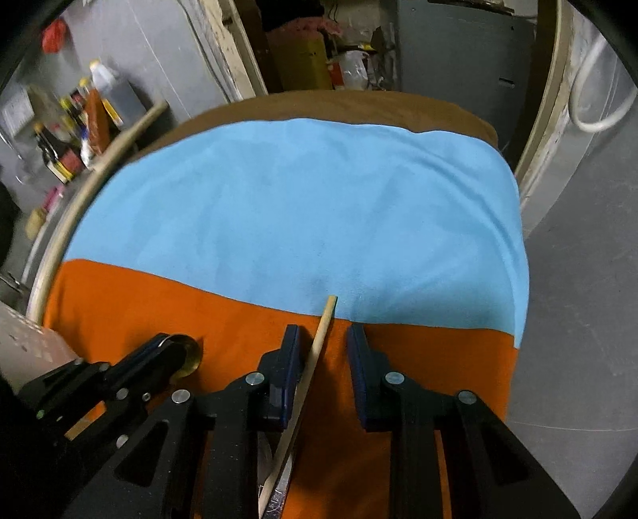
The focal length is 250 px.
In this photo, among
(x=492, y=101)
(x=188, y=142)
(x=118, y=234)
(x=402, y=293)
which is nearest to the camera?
(x=402, y=293)

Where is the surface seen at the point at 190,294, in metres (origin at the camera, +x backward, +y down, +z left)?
(-0.141, 0.016, 0.083)

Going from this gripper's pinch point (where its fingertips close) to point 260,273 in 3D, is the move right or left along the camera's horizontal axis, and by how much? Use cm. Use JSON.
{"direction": "left", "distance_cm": 3.6}

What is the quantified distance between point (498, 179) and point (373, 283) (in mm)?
123

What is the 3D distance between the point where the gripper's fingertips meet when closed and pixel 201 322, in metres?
0.073

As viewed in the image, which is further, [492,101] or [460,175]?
[492,101]

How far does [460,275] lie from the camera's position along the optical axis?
0.118m

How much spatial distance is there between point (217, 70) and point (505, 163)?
56.4 centimetres

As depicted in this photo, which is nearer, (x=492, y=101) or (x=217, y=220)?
(x=217, y=220)

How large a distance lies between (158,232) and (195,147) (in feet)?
0.308

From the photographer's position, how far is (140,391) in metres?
0.085

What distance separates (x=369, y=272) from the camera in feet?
0.413

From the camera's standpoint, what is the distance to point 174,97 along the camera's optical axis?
16.79 inches

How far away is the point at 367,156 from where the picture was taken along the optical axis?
151mm

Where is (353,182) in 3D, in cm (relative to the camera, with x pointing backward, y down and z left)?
(-14.6, -5.4, -2.1)

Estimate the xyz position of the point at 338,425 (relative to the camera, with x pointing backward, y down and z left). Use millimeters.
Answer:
(-101, 75, -9)

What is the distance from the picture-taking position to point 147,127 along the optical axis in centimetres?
41.5

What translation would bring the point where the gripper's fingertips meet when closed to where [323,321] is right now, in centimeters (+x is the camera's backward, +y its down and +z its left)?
(0.9, -1.1, -0.1)

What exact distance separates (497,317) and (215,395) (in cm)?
14.2

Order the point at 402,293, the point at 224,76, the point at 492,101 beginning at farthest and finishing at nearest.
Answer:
the point at 492,101 > the point at 224,76 > the point at 402,293

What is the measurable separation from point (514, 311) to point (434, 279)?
0.206 feet

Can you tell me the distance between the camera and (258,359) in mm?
120

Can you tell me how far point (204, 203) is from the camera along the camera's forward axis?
16.3cm

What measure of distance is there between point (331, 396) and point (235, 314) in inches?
2.73

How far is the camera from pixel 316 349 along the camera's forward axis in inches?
4.52

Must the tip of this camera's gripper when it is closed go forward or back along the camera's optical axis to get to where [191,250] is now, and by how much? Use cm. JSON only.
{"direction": "forward", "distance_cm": 2.2}

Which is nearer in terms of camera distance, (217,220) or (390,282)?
(390,282)
